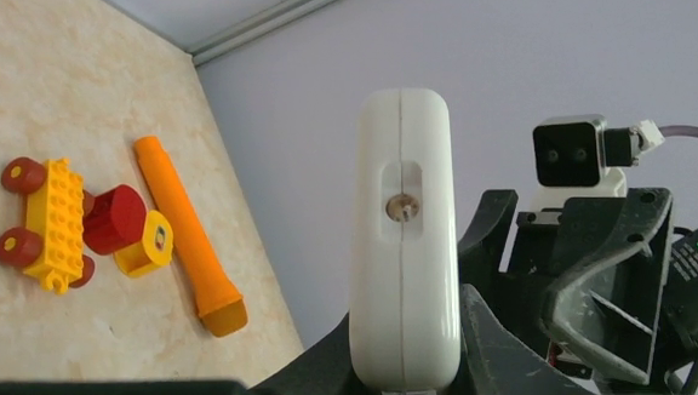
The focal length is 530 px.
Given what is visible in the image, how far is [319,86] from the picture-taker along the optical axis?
896 millimetres

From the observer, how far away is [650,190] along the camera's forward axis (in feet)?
0.847

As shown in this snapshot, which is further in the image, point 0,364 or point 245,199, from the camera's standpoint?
point 245,199

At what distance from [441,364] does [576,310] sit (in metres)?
0.146

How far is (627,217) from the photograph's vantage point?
0.805 feet

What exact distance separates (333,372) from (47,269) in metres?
0.376

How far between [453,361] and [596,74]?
2.703ft

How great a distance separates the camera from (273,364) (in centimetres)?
69.5

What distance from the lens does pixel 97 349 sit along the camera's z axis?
44.1 centimetres

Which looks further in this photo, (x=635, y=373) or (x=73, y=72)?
(x=73, y=72)

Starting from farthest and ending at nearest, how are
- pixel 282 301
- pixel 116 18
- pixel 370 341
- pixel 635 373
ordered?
1. pixel 282 301
2. pixel 116 18
3. pixel 635 373
4. pixel 370 341

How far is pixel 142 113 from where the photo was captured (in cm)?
67.1

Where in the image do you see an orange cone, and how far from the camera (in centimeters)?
(190, 239), 59.0 centimeters

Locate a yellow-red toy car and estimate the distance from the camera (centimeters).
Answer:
(51, 221), 41.8 centimeters

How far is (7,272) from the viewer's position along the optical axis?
1.308ft

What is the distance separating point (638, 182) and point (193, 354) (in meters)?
0.654

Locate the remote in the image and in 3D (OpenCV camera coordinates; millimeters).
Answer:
[402, 239], at (9, 7, 83)

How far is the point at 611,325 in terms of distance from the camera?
0.736ft

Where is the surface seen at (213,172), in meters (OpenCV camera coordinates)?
(-0.190, -0.034, 0.787)

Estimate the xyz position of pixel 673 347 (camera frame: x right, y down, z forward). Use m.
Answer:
(0.202, 0.093, 0.298)
